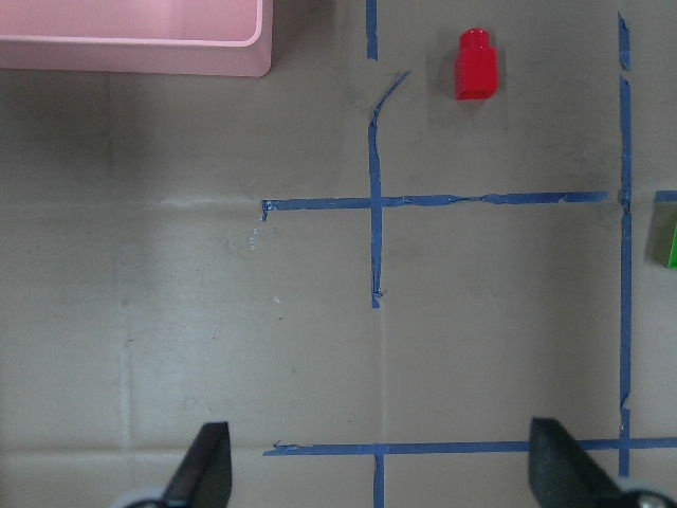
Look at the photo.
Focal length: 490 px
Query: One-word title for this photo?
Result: Workspace
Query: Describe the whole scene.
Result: A camera looks down on a dull grey-brown surface marked with strips of blue tape. A pink container sits at the upper left, a red block is near the top, and a green object is partly visible at the right edge. Two dark gripper fingers reach in from the bottom.
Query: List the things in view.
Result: Pink container, red block, green object, blue tape, gripper fingers
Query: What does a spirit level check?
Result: A spirit level checks whether a surface is level or plumb.
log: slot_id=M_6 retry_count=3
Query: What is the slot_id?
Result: The slot_id is M_6.
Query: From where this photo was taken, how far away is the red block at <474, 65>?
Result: approx. 434 mm
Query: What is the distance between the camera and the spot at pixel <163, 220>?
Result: approx. 475 mm
